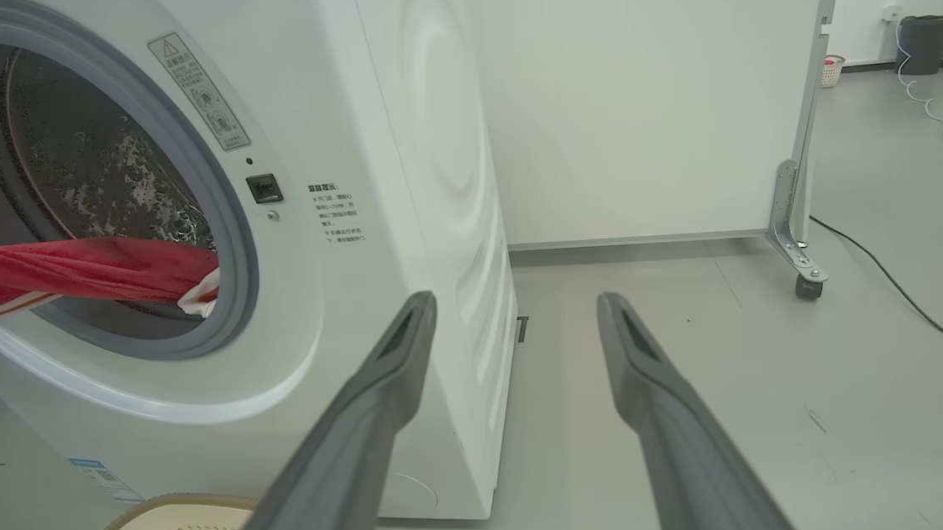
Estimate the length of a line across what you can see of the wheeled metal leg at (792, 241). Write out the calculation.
True size ≈ 24.1 cm
Opposite edges: (776, 180), (807, 298)
Apparent size = √((807 - 776)² + (298 - 180)²) = 122 px
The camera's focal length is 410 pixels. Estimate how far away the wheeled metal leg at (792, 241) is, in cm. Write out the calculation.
Distance from the camera = focal length · true size / apparent size = 410 · 24.1 / 122 = 81.0 cm
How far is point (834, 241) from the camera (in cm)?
92.5
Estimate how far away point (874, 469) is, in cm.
49.1
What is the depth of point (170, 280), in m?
0.40
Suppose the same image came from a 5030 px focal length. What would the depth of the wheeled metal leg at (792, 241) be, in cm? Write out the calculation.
Distance from the camera = focal length · true size / apparent size = 5030 · 24.1 / 122 = 993.6 cm
